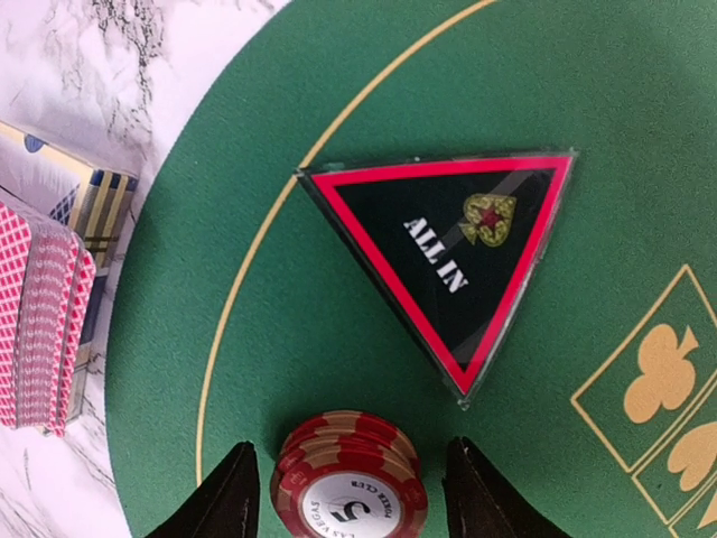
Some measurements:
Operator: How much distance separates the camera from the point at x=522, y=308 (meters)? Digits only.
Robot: 0.092
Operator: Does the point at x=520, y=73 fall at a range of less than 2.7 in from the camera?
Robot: no
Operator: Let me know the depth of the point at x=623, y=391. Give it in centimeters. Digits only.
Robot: 9.0
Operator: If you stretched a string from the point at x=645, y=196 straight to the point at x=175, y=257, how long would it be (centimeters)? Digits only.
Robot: 13.4
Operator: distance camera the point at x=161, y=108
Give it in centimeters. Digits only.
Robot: 10.0
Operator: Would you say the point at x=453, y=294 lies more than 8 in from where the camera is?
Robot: no
